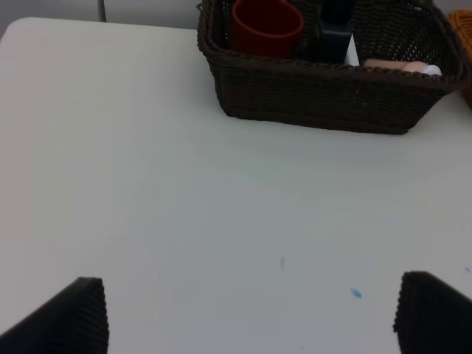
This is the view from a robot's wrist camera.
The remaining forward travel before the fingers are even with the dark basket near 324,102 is 385 mm.
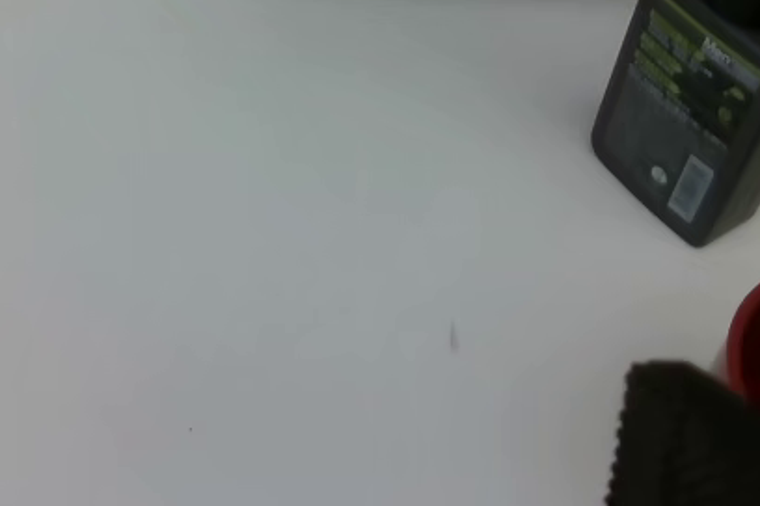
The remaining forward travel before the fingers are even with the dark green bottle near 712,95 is 278 mm.
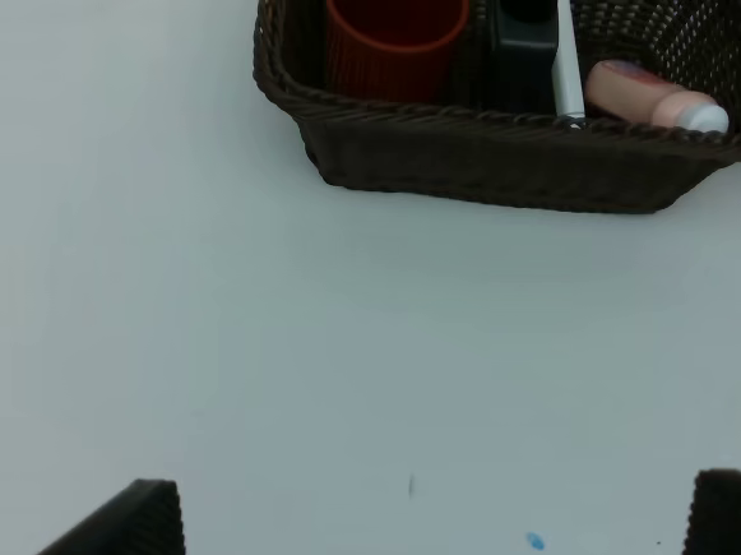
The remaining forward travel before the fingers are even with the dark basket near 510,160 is 334 mm.
